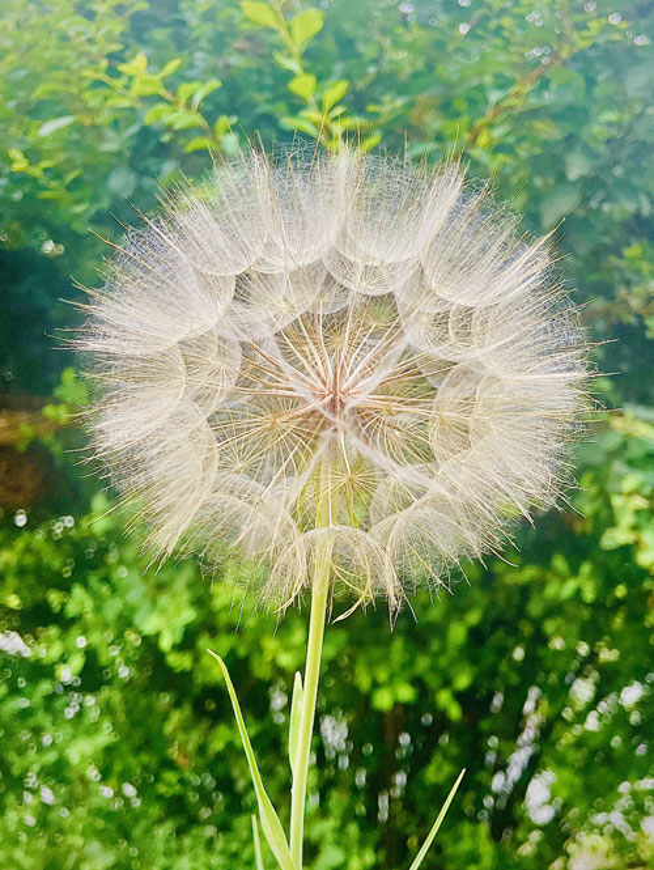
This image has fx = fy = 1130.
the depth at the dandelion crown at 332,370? 7.7 in
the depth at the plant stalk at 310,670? 7.8 in
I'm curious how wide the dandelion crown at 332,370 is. 3.5 in
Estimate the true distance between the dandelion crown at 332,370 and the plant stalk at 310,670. 2.1 in
